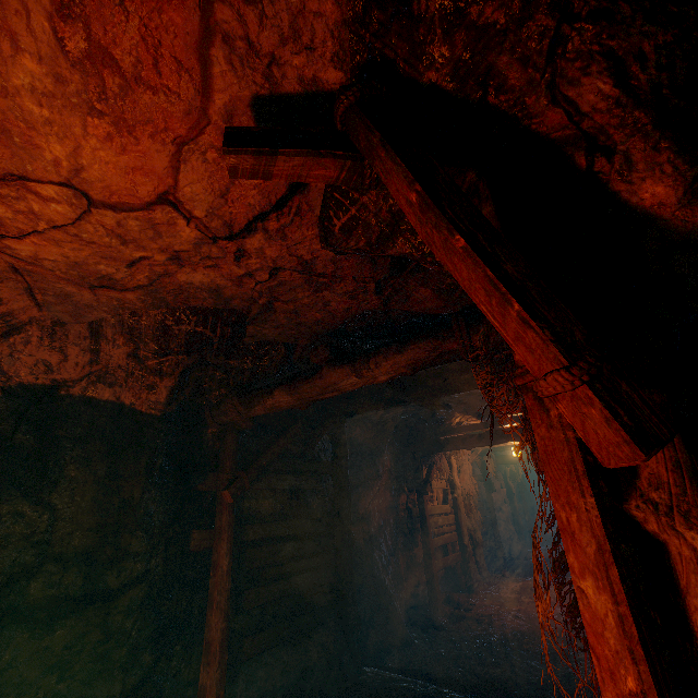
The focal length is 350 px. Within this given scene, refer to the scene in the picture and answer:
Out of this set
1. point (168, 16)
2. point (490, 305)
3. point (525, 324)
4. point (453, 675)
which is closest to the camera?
point (525, 324)

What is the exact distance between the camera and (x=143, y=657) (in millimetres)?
4020

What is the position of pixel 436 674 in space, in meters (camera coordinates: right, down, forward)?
(1.42, 5.26, 5.64)

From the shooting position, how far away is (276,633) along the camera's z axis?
4918mm

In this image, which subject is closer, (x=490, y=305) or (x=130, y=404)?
(x=490, y=305)

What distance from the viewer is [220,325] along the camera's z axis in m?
3.92

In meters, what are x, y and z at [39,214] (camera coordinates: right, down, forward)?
(-2.07, -0.90, 2.34)

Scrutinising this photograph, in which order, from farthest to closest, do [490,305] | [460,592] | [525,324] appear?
[460,592]
[490,305]
[525,324]

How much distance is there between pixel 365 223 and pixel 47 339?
368 cm

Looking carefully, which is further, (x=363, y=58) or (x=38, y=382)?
(x=38, y=382)

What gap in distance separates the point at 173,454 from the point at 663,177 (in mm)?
5222

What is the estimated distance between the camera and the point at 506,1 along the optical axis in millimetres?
1263

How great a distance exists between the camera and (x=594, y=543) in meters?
1.07

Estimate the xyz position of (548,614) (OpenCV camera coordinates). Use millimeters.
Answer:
(690, 921, 1210)

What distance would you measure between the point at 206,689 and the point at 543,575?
15.1 feet

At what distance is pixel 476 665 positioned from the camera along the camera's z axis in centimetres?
571

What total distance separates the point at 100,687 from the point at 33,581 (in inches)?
56.0

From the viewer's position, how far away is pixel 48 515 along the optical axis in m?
3.57

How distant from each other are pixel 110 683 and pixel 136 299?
13.6ft

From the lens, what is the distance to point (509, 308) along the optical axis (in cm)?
122

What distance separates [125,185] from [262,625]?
5999 millimetres

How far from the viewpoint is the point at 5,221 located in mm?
2395

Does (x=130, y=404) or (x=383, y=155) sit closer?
(x=383, y=155)
